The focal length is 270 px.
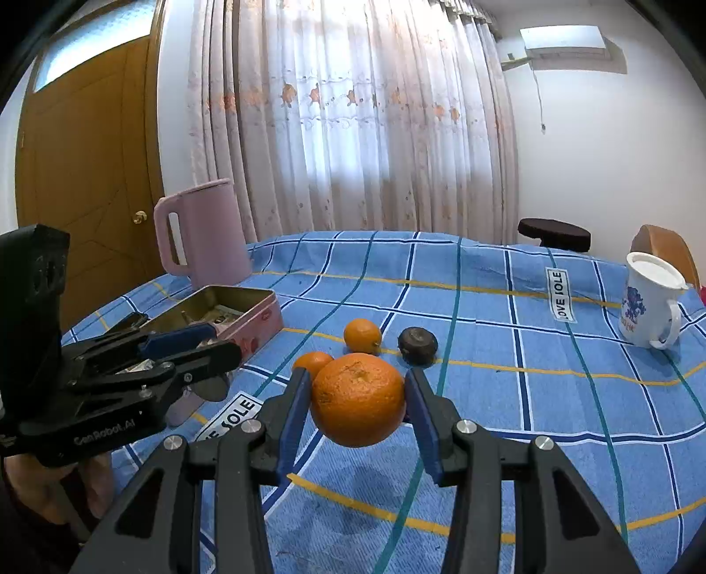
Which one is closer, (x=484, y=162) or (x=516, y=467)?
(x=516, y=467)

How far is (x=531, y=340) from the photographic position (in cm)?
25.1

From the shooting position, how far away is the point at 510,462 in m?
0.061

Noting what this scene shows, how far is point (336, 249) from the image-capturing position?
48.9 centimetres

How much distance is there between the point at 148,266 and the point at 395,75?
1.560m

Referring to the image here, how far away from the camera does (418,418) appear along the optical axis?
9.2 cm

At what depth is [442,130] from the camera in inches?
55.51

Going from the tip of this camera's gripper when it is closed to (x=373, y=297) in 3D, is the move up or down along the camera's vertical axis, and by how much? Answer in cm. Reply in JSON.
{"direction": "up", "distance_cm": 4.6}

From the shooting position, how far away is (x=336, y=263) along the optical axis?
1.569ft

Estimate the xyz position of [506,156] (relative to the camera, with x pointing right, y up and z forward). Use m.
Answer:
(1.276, 1.255, 1.790)

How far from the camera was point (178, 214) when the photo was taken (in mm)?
432

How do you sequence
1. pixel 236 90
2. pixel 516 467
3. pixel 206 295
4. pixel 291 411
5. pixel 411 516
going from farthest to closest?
pixel 236 90, pixel 206 295, pixel 411 516, pixel 291 411, pixel 516 467

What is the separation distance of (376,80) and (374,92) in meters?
0.080

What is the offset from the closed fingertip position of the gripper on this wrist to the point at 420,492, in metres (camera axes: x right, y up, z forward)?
(0.039, -0.080, 0.005)

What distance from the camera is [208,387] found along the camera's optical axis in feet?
0.484

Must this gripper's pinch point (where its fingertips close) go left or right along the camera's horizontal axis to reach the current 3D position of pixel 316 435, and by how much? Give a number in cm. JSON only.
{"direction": "left", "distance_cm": 3.1}

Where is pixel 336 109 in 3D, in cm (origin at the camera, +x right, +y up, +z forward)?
(-9.9, 95.8, 108.5)

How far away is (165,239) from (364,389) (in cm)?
50.6

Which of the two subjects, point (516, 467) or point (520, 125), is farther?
point (520, 125)

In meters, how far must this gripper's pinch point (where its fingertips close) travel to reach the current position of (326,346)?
0.163

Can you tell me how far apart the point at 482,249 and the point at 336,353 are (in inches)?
10.56

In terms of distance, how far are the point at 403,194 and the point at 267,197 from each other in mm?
739

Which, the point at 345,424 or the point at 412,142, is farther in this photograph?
the point at 412,142

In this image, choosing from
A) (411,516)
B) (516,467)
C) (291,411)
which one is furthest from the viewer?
(411,516)

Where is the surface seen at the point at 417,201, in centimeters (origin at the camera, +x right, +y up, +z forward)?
(36.4, 60.5, 149.3)

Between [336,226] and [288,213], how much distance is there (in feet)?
0.943

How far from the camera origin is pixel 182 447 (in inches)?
2.40
